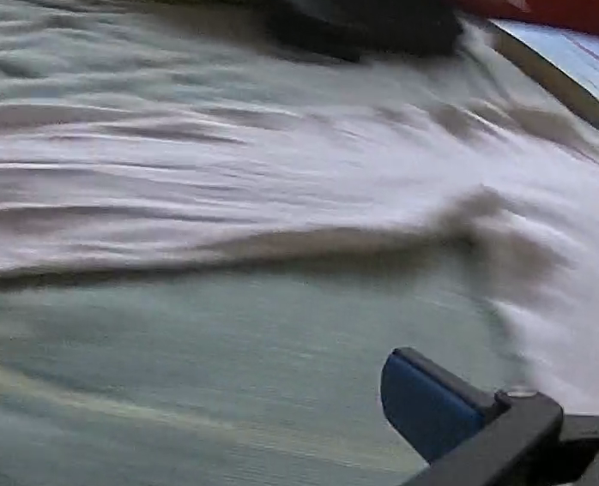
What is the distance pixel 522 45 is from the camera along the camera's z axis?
0.635 m

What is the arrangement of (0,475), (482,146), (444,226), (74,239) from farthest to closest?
(482,146), (444,226), (74,239), (0,475)

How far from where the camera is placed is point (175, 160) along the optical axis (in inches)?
12.70

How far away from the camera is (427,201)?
34.1 centimetres

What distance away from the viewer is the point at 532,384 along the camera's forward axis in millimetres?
247

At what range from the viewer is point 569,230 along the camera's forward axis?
0.359m

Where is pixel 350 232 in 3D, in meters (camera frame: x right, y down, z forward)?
(0.023, -0.005, 0.293)

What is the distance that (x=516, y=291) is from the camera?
0.294m

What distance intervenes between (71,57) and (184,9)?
159mm

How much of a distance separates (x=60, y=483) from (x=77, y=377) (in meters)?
0.041

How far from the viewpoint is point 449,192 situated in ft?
1.175

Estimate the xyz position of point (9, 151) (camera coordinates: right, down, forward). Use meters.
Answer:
(-0.140, -0.044, 0.287)

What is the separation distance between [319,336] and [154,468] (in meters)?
0.089

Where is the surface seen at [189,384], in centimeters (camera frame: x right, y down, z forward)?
(-3.6, 4.8, 21.0)

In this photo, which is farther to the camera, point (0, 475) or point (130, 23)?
point (130, 23)

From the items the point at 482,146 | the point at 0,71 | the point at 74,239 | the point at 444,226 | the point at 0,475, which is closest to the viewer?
the point at 0,475

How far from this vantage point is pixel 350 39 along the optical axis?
0.530 meters

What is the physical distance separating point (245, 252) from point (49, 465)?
131 millimetres

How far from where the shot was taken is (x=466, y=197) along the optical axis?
1.076 feet

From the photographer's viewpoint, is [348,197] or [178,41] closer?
[348,197]

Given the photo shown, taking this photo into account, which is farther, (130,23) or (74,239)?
(130,23)

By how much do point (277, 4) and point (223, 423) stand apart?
407 millimetres

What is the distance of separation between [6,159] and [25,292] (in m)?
0.093
